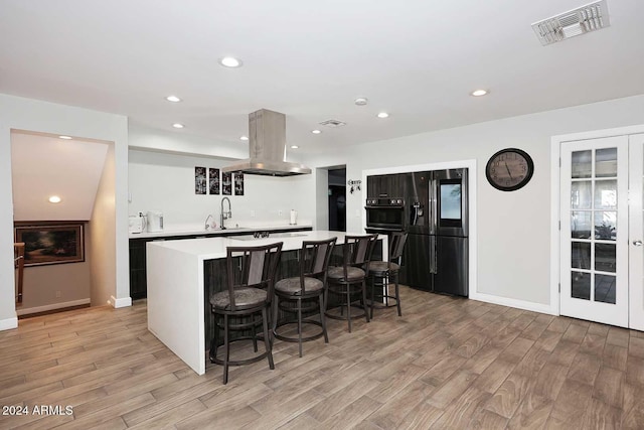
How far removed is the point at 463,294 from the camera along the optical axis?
4781 millimetres

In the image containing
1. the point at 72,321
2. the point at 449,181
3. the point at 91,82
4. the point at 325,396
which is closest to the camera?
the point at 325,396

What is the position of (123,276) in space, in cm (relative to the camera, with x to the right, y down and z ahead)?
(-258, 80, 434)

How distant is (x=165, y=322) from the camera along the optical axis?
3.09 metres

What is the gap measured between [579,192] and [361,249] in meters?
2.65

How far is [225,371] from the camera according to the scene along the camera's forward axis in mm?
2445

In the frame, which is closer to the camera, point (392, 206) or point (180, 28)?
point (180, 28)

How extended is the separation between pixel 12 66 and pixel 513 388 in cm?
468

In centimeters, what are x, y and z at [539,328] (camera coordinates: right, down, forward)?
(233, 122, 358)

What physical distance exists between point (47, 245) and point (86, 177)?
209 cm

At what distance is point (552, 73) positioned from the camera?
115 inches

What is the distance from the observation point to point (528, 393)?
2.33m

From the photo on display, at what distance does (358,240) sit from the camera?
3.53 metres

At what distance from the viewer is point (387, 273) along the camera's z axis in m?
3.85

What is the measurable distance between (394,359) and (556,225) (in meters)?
2.70

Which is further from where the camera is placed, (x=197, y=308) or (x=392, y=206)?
(x=392, y=206)

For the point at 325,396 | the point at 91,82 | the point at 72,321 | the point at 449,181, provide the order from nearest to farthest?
1. the point at 325,396
2. the point at 91,82
3. the point at 72,321
4. the point at 449,181

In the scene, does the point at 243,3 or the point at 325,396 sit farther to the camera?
the point at 325,396

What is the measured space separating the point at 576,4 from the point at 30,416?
13.5ft

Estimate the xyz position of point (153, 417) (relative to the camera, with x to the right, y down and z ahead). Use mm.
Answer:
(-1036, 1243, 2055)

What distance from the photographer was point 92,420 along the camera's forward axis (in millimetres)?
2027

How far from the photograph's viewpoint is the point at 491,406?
2182 millimetres

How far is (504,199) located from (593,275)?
50.0 inches
